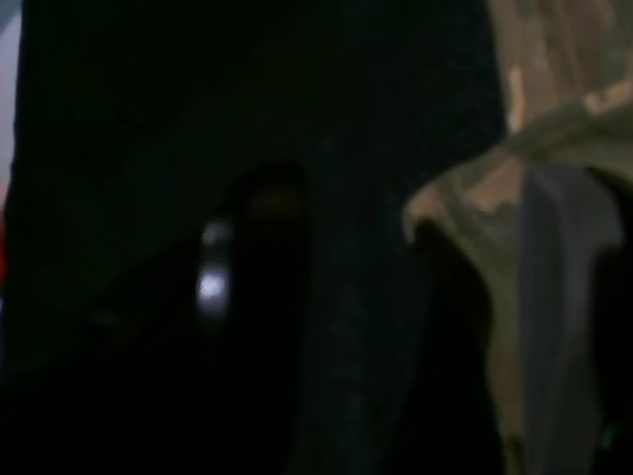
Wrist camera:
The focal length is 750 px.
What distance separates pixel (312,433) from the camera? [centimetres]
Answer: 18.7cm.
distance from camera to pixel (100,136)? [centimetres]
Answer: 34.5cm.
From this vantage point, how far off is pixel (184,183)? [centimetres]
Answer: 27.8cm.
Could you estimate how far pixel (62,98) is from the camera? [centimetres]
Answer: 38.8cm.
Estimate the distance from the camera to pixel (600,122). [centimetres]
Answer: 13.5cm.
Using depth, how far is pixel (0,317) from pixel (312,433)? [centimetres]
Answer: 23.2cm.
Which would the camera see as farther away: pixel (245,74) or pixel (0,317)?
Answer: Pixel (0,317).
